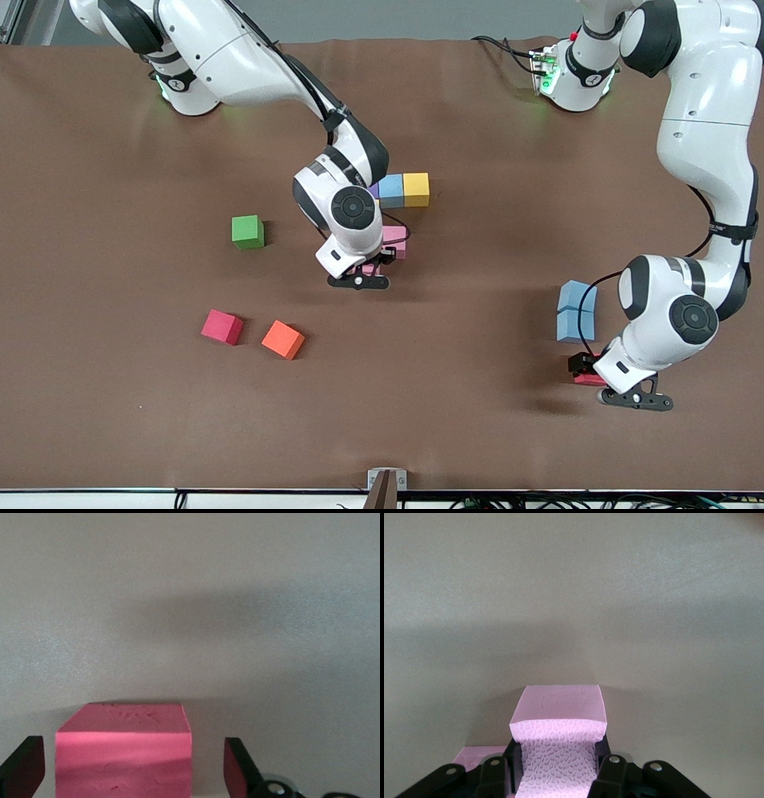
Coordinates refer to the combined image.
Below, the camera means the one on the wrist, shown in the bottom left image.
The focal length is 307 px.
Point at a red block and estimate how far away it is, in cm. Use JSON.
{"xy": [123, 770], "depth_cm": 13.5}
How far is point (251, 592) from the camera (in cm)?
19.2
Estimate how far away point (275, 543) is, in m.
0.192
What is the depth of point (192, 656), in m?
0.193
